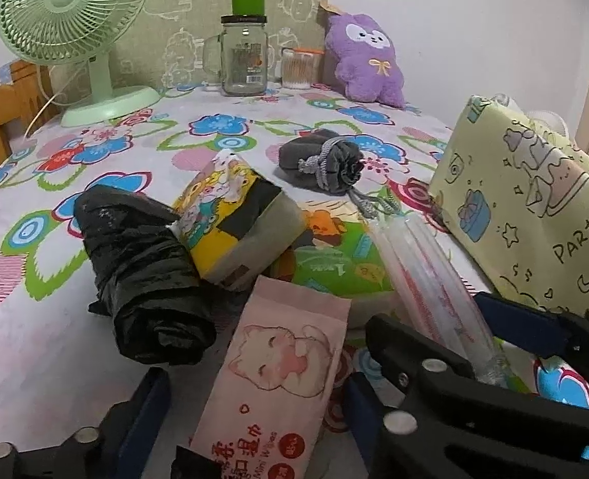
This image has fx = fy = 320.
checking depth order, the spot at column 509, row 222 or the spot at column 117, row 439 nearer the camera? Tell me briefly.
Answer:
Pretty sure it's the spot at column 117, row 439.
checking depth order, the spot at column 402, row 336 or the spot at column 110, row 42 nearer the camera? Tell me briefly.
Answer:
Pretty sure it's the spot at column 402, row 336.
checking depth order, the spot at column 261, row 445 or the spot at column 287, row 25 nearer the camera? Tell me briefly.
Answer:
Pretty sure it's the spot at column 261, row 445.
